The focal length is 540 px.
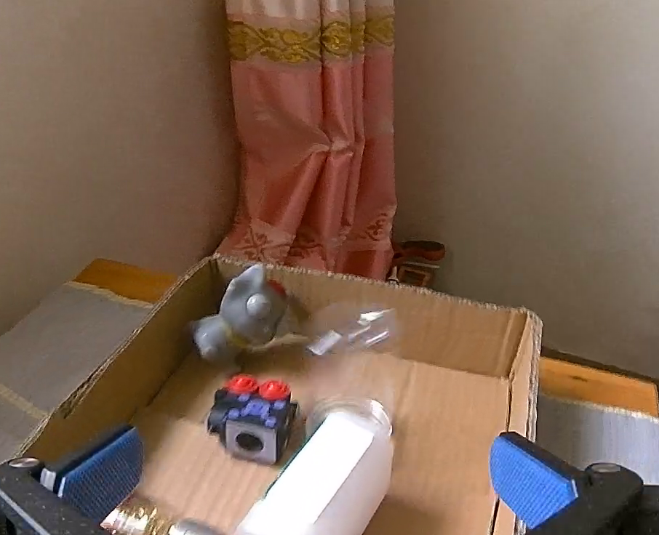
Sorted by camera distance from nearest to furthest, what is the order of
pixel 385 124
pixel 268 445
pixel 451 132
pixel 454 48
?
pixel 268 445 → pixel 385 124 → pixel 454 48 → pixel 451 132

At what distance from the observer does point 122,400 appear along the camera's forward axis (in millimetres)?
323

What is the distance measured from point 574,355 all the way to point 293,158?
77.8cm

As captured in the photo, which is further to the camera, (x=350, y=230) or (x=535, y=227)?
(x=535, y=227)

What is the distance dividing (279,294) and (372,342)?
8.2 cm

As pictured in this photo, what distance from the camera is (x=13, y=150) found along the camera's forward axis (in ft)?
1.533

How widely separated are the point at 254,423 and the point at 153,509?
0.259ft

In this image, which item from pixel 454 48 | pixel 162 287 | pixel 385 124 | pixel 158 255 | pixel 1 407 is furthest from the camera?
pixel 454 48

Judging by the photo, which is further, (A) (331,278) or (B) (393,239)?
(B) (393,239)

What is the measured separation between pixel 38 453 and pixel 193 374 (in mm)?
146

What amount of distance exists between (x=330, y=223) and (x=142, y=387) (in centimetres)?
49.9

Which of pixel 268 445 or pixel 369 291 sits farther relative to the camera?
pixel 369 291

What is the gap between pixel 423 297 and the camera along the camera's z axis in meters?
0.375

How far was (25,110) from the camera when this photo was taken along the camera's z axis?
0.468m

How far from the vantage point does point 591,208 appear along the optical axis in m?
0.957

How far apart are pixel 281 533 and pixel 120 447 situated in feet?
0.418

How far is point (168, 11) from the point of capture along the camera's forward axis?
62.8 centimetres

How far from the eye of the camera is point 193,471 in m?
0.305

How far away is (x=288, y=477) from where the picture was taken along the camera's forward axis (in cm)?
23.6

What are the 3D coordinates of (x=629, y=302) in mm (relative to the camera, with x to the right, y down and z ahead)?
(631, 65, 1015)

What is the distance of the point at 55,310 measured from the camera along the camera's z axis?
45.6cm

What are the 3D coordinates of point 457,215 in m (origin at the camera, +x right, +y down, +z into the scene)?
(0.258, -0.107, 1.078)

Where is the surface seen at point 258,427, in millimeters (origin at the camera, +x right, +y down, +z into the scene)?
(-41, 91, 299)
